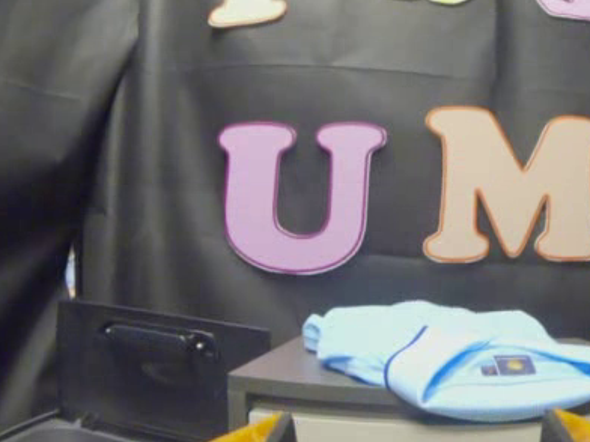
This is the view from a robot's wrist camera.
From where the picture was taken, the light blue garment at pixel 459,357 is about 31.9 centimeters away.
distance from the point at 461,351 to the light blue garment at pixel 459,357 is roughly 0.6 centimeters
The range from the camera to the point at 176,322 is 65.2 centimeters.
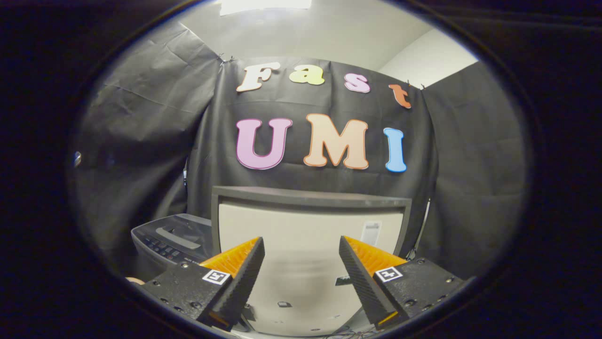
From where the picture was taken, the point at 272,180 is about 32.7 centimeters away.
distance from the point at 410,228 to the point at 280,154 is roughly 40.2 centimeters
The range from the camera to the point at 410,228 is 32.2 centimeters.
